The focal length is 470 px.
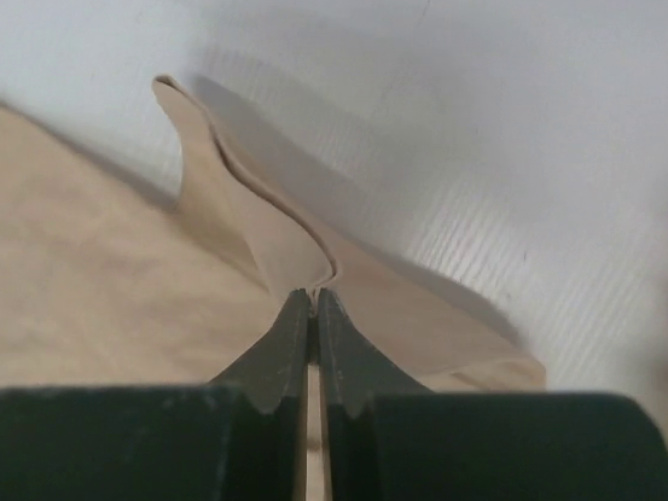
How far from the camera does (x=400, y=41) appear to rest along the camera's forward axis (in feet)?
0.82

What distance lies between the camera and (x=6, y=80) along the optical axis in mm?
266

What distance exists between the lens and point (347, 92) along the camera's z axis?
0.26 meters

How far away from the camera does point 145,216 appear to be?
0.27 meters

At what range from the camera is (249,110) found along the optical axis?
261 mm

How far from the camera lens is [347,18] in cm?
24.9

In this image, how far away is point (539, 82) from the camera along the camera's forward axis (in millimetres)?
250

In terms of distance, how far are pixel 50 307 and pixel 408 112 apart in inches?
9.72

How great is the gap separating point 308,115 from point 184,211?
9.0 centimetres

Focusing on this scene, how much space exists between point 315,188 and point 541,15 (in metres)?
0.15

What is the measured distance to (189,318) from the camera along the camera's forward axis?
28.1 centimetres

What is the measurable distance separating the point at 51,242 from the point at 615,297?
328 millimetres

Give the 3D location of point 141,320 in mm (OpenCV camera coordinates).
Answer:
(-118, 43, 284)

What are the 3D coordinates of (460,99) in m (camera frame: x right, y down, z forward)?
(0.067, -0.081, 0.253)

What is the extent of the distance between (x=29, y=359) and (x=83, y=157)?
0.14 meters

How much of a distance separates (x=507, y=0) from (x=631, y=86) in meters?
0.08

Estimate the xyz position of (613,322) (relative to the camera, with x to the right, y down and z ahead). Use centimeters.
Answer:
(15.1, 3.9, 26.0)

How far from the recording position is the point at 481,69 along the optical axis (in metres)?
0.25
